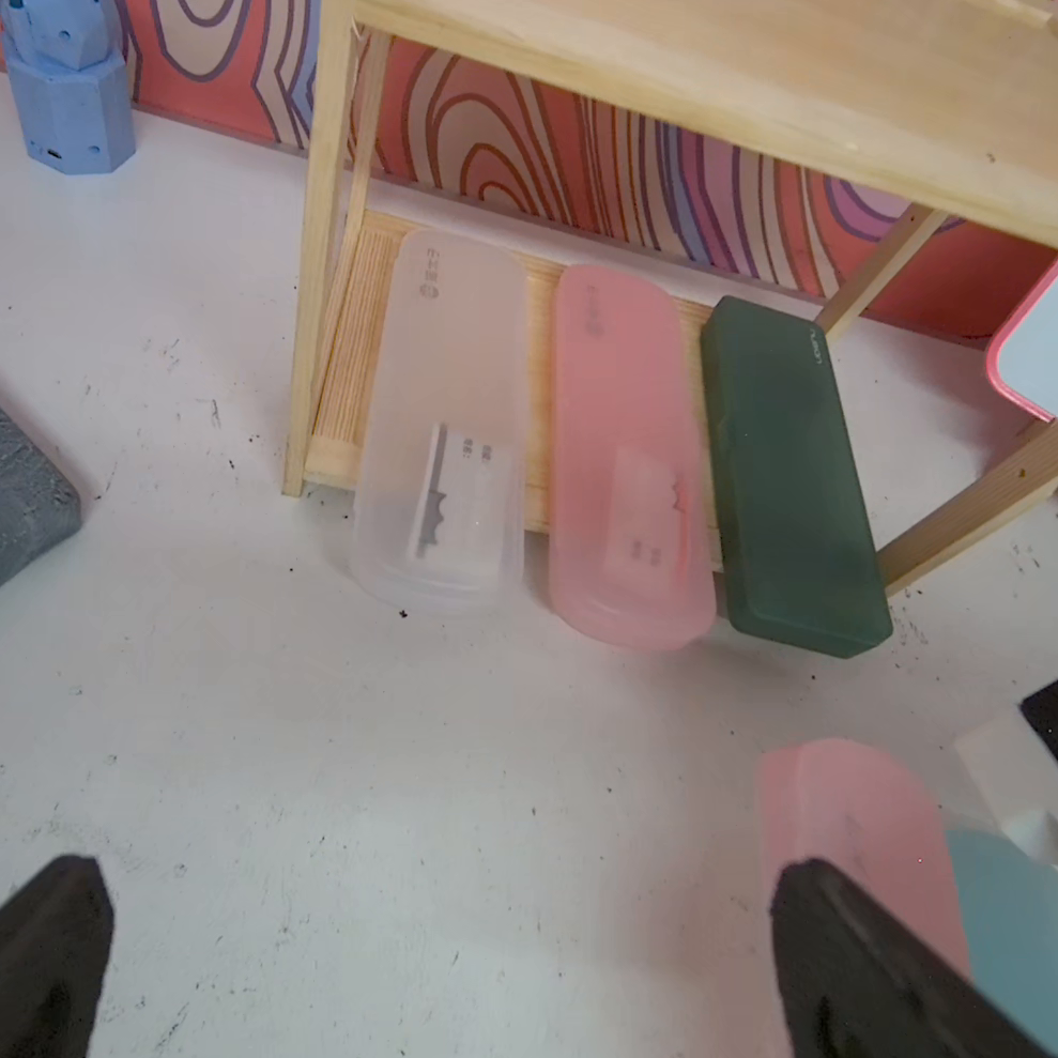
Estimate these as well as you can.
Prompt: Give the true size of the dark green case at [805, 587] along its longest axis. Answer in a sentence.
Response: It's about 19.7 cm long.

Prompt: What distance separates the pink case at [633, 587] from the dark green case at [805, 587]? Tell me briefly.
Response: Approximately 8.4 cm.

